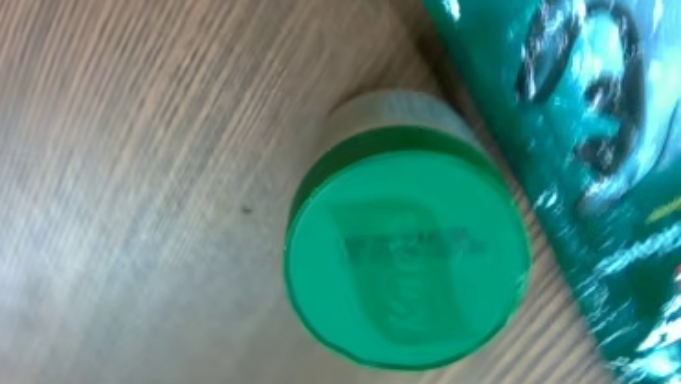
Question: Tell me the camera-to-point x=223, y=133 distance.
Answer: roughly 23.4 centimeters

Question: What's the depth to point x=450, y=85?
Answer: roughly 22.4 centimeters

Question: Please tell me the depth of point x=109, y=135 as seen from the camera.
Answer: roughly 23.7 centimeters

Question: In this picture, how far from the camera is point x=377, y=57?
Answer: roughly 22.3 centimeters

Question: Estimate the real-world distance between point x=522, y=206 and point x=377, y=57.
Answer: roughly 8.3 centimeters

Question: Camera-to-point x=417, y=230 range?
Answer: roughly 14.7 centimeters

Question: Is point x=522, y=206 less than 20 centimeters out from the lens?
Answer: no

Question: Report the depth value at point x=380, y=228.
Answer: roughly 14.7 centimeters

